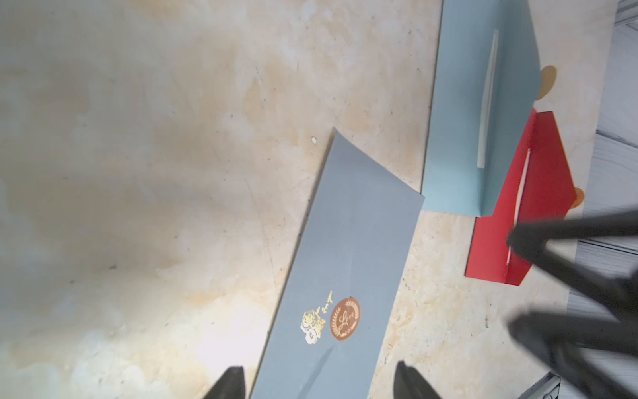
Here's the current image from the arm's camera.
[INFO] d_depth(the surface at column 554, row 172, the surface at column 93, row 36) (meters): 0.232
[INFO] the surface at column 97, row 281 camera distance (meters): 0.107
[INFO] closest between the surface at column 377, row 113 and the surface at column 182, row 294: surface at column 182, row 294
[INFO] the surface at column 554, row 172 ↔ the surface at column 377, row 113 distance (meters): 0.285
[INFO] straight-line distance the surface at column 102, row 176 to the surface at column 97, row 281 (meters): 0.041
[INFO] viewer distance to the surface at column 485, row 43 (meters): 0.278
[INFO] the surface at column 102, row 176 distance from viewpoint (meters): 0.108
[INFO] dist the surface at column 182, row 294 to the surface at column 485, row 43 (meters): 0.331
